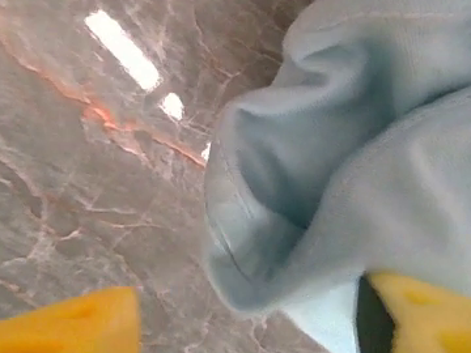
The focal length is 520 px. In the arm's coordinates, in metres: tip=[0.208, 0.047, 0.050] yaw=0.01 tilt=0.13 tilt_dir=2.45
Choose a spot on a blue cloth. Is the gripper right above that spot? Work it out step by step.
Blue cloth: at (457, 128)
Going straight down, the gripper lands at: (258, 213)
Error right in the image ≈ 0.043 m
Error up in the image ≈ 0.022 m
Image right, in the arm's axes = (cos(yaw), sin(yaw)) = (cos(0.01), sin(0.01)) = (1.000, 0.010)
Image up, in the arm's axes = (-sin(yaw), cos(yaw)) = (-0.010, 1.000)
Move = error right × image right + error up × image up = 0.043 × (1.000, 0.010) + 0.022 × (-0.010, 1.000) = (0.043, 0.022) m
Target = tip + move = (0.208, 0.047) + (0.043, 0.022) = (0.251, 0.069) m
Length of the move = √(0.043² + 0.022²) = 0.048 m
Lined up (within 0.02 m)? 0.048 ≥ 0.02, so no
